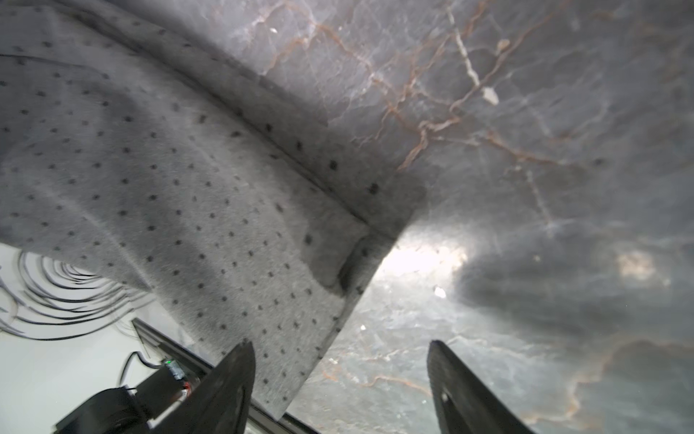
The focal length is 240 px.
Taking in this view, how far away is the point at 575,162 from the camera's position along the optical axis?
7.4 centimetres

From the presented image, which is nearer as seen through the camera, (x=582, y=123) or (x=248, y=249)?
(x=582, y=123)

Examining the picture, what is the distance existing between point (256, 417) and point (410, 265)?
32.1 centimetres

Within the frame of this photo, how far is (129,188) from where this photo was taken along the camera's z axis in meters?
0.176

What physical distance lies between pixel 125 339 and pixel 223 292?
2.376 ft

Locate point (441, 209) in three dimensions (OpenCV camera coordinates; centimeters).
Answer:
(4.2, -0.3, 10.0)

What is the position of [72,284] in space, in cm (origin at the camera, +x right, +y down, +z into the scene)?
(-64.1, 15.1, 57.7)

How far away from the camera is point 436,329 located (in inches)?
4.70

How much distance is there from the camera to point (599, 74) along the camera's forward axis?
6.6cm

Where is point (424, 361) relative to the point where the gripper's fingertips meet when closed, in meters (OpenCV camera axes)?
(0.044, 0.022, 0.034)

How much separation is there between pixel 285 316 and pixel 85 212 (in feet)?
0.545

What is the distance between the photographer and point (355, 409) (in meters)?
0.180

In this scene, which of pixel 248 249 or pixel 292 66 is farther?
pixel 248 249

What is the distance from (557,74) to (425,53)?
4.0 centimetres

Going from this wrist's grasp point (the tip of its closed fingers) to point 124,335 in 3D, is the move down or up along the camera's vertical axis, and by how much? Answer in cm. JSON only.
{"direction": "down", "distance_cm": 24.4}

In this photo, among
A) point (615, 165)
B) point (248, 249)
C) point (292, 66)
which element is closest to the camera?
point (615, 165)

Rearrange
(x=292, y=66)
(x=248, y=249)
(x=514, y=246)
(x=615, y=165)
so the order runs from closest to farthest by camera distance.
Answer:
(x=615, y=165) → (x=514, y=246) → (x=292, y=66) → (x=248, y=249)

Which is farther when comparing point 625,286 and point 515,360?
point 515,360

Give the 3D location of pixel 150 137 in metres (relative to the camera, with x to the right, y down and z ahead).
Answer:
(-0.131, -0.050, 0.167)

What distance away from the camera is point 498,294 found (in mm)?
98

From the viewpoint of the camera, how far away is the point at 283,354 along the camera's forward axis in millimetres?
165

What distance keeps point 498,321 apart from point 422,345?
1.61 inches

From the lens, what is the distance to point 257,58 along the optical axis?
0.131 meters

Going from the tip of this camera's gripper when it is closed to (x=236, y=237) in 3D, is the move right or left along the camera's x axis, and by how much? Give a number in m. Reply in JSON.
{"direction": "left", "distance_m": 0.070}

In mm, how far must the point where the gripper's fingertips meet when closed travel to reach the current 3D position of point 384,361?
65

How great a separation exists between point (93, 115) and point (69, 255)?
0.346ft

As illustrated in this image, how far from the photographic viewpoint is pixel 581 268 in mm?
80
